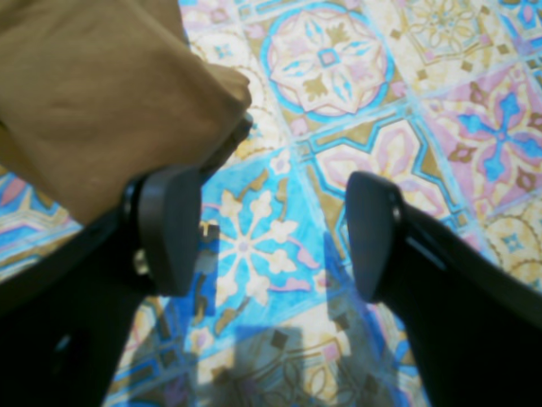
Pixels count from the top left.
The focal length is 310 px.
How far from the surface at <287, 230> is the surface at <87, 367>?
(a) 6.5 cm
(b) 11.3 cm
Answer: (b) 11.3 cm
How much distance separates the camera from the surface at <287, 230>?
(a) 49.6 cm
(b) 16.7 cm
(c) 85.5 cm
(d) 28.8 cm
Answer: (b) 16.7 cm
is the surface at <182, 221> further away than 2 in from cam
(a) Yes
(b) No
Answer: (a) Yes
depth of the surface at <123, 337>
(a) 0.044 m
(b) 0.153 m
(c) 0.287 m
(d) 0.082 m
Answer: (d) 0.082 m
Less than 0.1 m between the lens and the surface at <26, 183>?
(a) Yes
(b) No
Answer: (b) No
